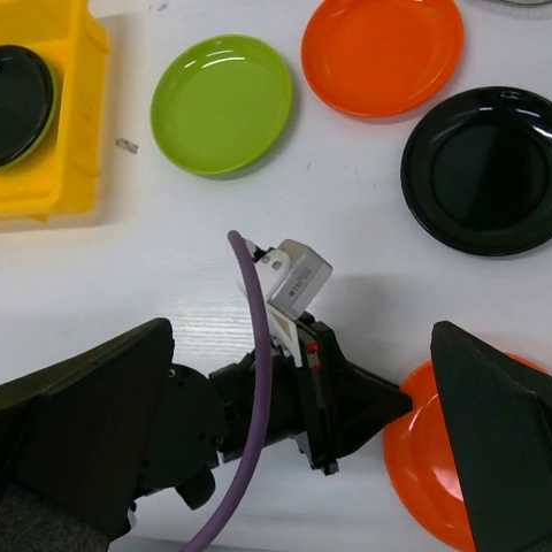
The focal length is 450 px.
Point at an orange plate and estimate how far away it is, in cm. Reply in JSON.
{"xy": [377, 56], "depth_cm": 43.3}
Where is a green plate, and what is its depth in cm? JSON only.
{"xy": [221, 106], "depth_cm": 46.0}
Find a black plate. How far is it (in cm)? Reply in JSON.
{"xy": [497, 161], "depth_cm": 38.7}
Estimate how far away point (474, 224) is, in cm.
37.9
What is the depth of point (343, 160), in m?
0.425
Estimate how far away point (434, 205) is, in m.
0.387
